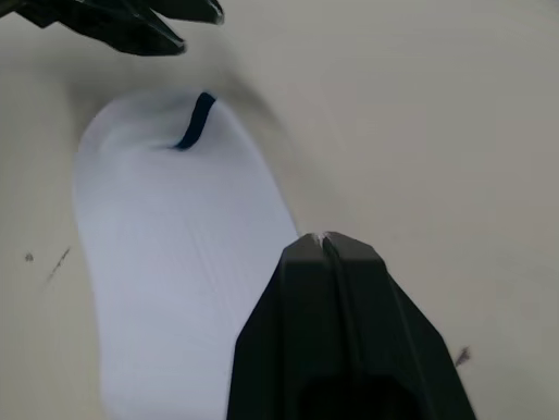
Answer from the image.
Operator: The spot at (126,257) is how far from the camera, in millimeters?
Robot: Close to 175 millimeters.
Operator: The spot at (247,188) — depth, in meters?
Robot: 0.186 meters.
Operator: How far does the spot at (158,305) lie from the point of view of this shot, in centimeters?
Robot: About 16.0 centimeters.
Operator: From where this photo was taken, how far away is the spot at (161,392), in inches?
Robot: About 5.6 inches from the camera.
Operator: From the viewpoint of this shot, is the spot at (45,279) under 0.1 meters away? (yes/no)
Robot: No.
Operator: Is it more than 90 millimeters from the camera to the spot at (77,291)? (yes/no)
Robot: Yes.
